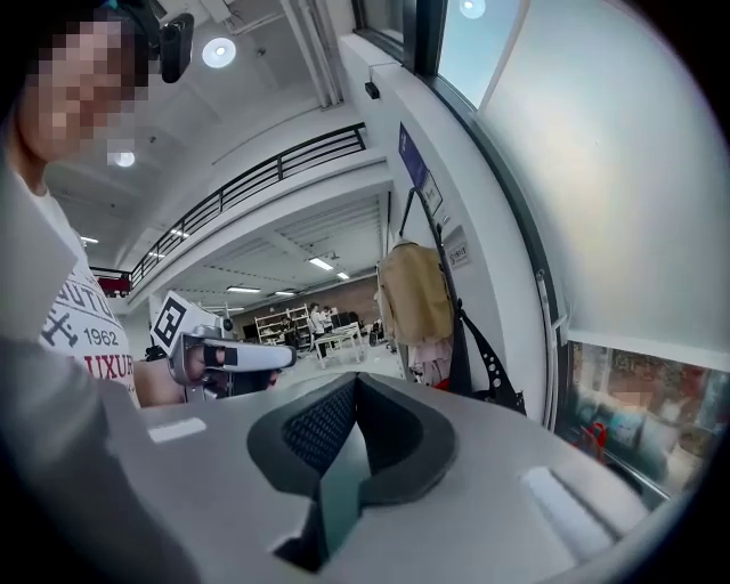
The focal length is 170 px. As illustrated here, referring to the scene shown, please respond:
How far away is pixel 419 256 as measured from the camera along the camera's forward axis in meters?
1.25

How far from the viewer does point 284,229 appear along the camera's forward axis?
286.0 centimetres

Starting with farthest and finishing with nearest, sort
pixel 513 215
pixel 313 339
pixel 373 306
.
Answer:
pixel 373 306
pixel 313 339
pixel 513 215

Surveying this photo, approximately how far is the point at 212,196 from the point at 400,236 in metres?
3.72

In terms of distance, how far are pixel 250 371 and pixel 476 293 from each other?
1007 millimetres

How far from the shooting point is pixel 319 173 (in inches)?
73.76

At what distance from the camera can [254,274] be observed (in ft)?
14.84

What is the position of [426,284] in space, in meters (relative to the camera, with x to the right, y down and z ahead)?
(0.461, -0.038, 1.205)

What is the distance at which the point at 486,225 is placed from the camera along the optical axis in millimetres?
658

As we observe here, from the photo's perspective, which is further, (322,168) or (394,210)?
(394,210)

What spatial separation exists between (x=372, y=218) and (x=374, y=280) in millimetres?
2917

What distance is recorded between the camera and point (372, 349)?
502.0cm

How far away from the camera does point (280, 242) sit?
300.8cm

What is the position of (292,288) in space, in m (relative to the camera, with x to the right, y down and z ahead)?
(-2.562, -0.065, 6.092)

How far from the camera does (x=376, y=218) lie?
3.35 meters

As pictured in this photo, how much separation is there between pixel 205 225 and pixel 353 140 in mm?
2701

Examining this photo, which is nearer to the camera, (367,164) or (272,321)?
(367,164)

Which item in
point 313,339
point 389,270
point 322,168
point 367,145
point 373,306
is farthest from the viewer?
point 373,306

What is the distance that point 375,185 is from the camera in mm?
1902

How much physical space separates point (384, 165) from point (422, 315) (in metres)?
1.84

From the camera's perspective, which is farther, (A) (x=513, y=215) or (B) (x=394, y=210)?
(B) (x=394, y=210)

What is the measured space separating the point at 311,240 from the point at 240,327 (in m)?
6.00

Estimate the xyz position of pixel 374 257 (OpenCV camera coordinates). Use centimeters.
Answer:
(42.6, -112.2, 586.2)
